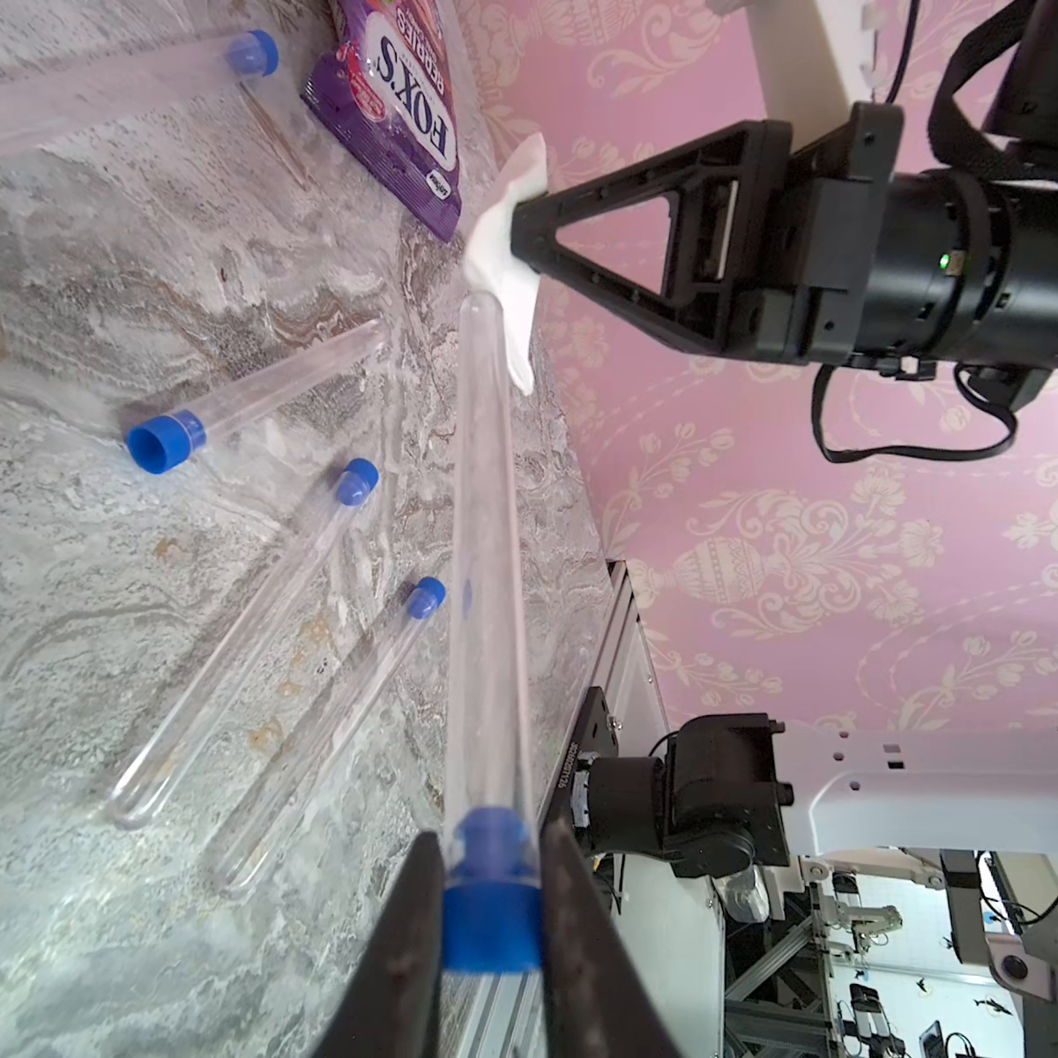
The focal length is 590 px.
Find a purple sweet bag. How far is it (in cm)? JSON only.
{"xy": [374, 93], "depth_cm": 31.5}
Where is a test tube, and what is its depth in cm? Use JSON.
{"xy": [162, 762], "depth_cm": 18.1}
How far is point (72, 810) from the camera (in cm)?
15.8
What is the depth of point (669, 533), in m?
0.701
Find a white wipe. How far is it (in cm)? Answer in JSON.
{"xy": [492, 270], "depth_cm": 20.9}
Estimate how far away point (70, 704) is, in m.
0.162
